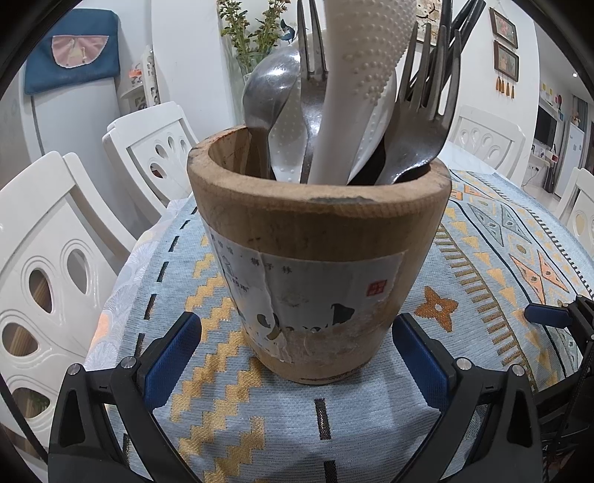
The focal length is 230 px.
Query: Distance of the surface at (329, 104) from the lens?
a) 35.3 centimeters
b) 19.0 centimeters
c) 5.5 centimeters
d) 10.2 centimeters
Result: c
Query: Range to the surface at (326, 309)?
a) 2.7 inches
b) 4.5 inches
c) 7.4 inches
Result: a
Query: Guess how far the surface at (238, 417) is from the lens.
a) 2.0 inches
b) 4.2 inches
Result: b
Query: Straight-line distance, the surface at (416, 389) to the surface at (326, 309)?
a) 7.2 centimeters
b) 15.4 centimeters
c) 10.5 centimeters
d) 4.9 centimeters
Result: c
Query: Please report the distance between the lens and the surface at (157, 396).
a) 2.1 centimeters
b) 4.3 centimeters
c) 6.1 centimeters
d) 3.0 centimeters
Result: c
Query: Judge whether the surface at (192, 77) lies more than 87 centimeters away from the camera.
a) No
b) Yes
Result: a
